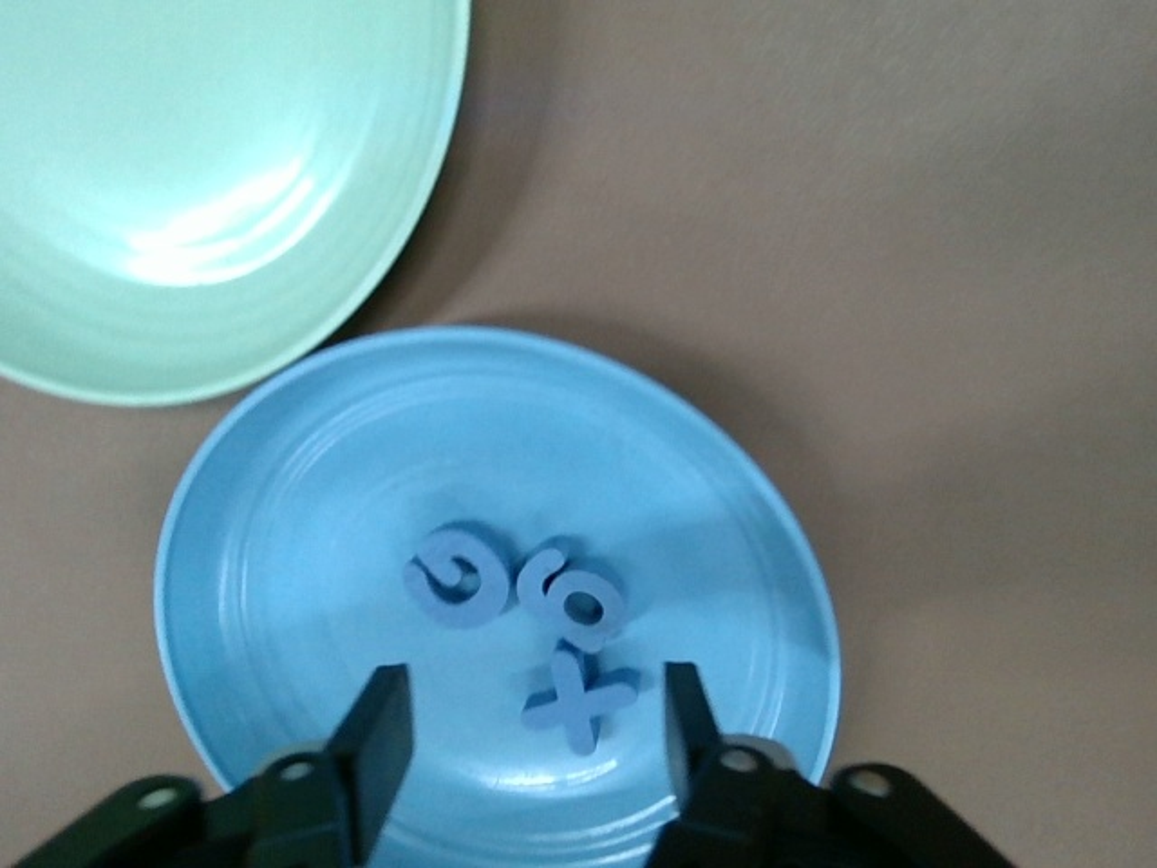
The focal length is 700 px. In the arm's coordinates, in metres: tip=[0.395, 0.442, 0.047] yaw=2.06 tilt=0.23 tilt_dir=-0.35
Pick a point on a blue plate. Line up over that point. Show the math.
Blue plate: pixel (400, 434)
Going straight down, the gripper lands at: (569, 600)
Gap right in the image ≈ -0.049 m
Gap up in the image ≈ 0.049 m
Image right, in the arm's axes = (cos(yaw), sin(yaw)) = (cos(2.06), sin(2.06)) = (-0.470, 0.883)
Image up, in the arm's axes = (-sin(yaw), cos(yaw)) = (-0.883, -0.470)
Move = gap right × image right + gap up × image up = -0.049 × (-0.470, 0.883) + 0.049 × (-0.883, -0.470) = (-0.020, -0.066) m
Goal = tip + move = (0.395, 0.442) + (-0.020, -0.066) = (0.375, 0.376) m
Length of the move = √((-0.020)² + (-0.066)²) = 0.069 m
Lined up before moving (within 0.02 m)? 0.069 ≥ 0.02, so no
